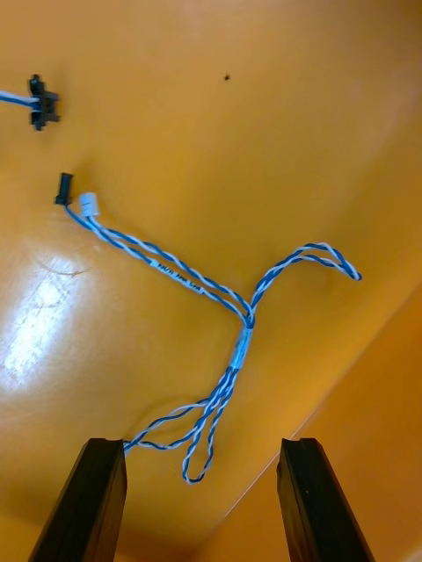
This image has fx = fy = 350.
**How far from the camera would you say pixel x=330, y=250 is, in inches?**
5.4

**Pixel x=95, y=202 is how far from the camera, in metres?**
0.126

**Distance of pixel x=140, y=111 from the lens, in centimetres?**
11.7

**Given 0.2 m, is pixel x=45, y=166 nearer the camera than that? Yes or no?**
yes

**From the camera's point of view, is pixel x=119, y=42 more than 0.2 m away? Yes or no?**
no

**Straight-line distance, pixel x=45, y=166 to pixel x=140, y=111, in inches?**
1.5

